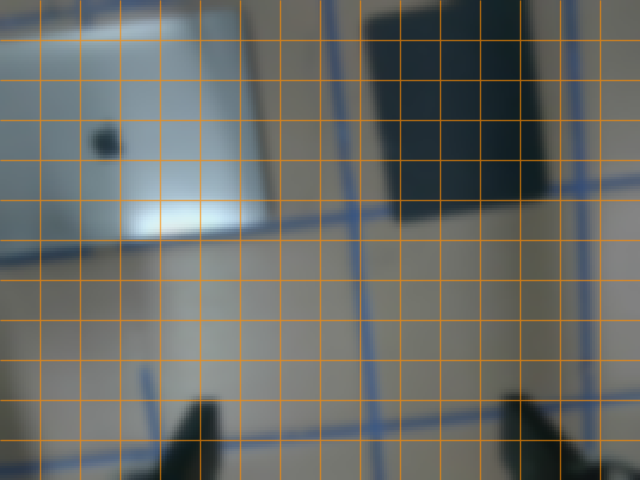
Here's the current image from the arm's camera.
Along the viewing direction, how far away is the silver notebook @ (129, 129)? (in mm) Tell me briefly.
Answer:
It's 463 mm away.
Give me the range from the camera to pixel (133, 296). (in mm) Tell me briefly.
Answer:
It's roughly 492 mm from the lens.
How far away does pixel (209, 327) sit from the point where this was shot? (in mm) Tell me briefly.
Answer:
Roughly 497 mm.
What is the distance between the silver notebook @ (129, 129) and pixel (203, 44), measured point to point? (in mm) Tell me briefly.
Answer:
It's about 111 mm.
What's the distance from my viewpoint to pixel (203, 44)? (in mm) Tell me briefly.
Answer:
453 mm.
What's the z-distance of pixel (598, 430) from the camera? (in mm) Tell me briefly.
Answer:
About 512 mm from the camera.
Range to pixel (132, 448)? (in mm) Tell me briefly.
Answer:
Pixel (132, 448) sits about 516 mm away.
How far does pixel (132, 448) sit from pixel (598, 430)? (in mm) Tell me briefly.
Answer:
Best guess: 518 mm.
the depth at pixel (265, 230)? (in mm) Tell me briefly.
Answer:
Roughly 482 mm.
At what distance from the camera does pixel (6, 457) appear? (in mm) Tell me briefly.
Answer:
Estimated at 517 mm.
